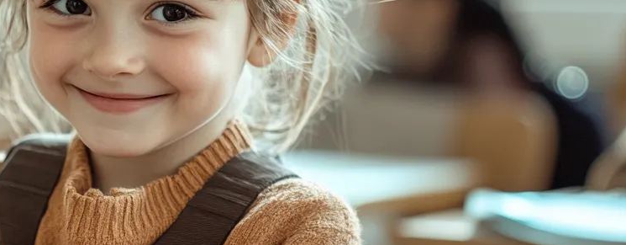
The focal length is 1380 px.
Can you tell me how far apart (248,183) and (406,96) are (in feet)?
7.70

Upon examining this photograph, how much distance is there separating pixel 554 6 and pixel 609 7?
0.16 metres

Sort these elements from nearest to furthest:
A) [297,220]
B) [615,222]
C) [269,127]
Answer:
[297,220], [269,127], [615,222]

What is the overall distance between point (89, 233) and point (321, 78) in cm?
28

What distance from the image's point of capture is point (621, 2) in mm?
3983

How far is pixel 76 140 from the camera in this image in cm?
107

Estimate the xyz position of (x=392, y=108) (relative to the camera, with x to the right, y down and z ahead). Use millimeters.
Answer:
(190, -34, 3328)

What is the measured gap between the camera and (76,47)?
0.97 meters

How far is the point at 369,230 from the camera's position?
3593mm

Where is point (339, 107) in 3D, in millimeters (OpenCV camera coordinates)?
(61, -35, 3171)

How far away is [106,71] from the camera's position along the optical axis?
95 centimetres

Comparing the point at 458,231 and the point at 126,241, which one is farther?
the point at 458,231

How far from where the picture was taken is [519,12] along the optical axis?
4.07 metres

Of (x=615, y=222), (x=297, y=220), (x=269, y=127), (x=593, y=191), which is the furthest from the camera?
(x=593, y=191)

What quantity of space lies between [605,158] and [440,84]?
0.79 meters

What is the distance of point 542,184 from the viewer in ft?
9.37

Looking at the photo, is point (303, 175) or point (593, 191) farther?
point (593, 191)

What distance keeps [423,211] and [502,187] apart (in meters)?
0.39

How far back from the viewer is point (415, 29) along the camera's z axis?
11.4 ft

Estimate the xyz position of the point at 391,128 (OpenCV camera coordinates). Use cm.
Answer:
(19, 1, 334)

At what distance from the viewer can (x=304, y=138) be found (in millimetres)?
1926

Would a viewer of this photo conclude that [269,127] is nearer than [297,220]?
No

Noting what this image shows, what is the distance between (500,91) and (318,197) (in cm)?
237
